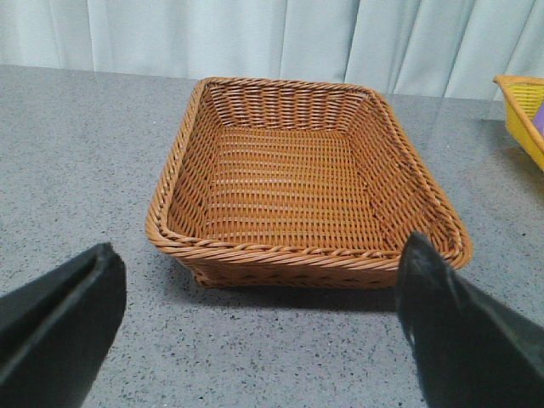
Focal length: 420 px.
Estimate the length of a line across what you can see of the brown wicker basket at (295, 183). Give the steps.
Real size ≈ 24.0 cm
Opposite edges: (158, 181), (436, 184)
Size in the image = √((436 − 158)² + (184 − 181)²) = 278 px
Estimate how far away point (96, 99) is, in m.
0.61
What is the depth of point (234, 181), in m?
0.45
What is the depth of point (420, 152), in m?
0.57
